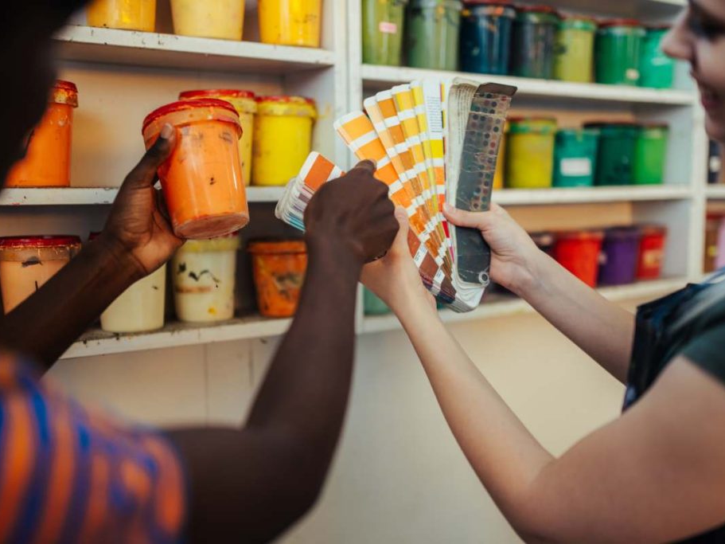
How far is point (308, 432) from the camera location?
0.64 meters

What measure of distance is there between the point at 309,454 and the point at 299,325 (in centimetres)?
14

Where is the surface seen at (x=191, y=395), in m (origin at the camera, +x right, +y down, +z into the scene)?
(-0.41, 0.30, 1.75)

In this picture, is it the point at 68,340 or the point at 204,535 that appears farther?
the point at 68,340

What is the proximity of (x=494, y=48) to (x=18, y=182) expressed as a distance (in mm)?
1163

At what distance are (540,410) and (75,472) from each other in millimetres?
2025

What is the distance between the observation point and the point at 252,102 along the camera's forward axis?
149cm

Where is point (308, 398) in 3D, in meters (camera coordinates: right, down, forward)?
(-0.05, 0.11, 0.65)

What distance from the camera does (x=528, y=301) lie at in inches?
51.5

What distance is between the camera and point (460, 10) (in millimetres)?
1782

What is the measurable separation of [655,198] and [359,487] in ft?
4.01

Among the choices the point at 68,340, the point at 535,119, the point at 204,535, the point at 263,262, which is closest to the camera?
the point at 204,535

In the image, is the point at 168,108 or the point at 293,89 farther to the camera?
the point at 293,89

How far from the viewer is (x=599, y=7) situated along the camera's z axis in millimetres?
2242

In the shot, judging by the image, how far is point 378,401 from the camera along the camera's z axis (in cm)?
199

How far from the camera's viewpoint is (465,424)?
0.94m

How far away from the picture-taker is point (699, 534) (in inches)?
32.5

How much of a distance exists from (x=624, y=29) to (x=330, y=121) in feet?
3.34

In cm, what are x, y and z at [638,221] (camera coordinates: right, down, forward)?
(92, -17, 245)

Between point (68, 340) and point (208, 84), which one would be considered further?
point (208, 84)

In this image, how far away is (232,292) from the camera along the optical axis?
1588 mm

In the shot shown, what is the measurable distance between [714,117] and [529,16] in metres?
1.15

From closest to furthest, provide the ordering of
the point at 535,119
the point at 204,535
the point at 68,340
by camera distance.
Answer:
1. the point at 204,535
2. the point at 68,340
3. the point at 535,119
